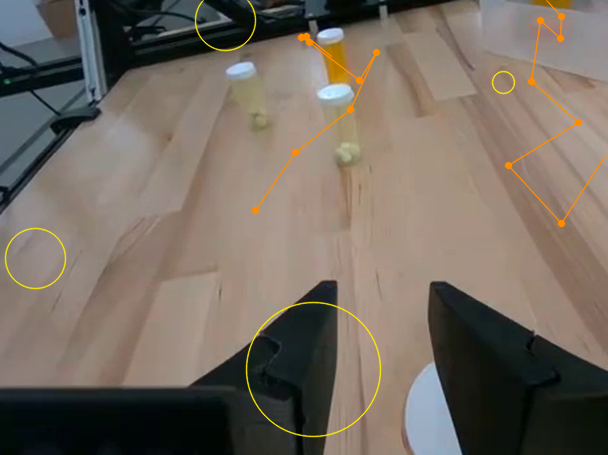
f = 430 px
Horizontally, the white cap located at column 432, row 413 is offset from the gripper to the right.
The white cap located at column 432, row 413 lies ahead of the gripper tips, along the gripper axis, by 0.053 metres.
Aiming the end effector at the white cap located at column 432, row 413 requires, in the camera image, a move down.
